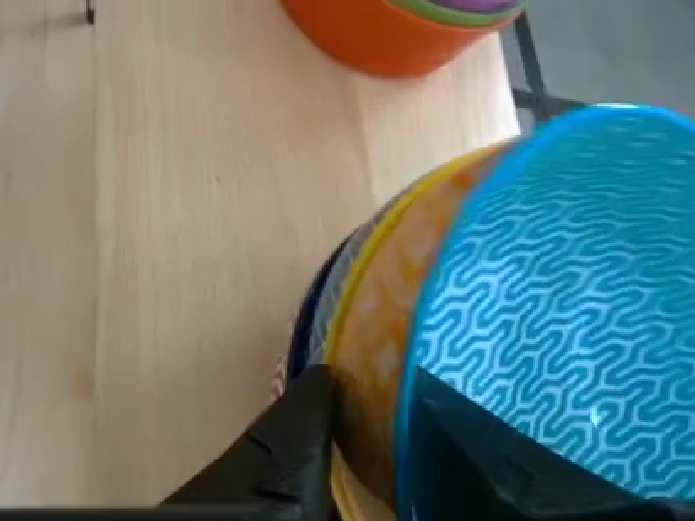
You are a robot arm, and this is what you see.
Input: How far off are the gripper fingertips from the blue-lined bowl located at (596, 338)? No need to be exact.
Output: Close to 8 centimeters.
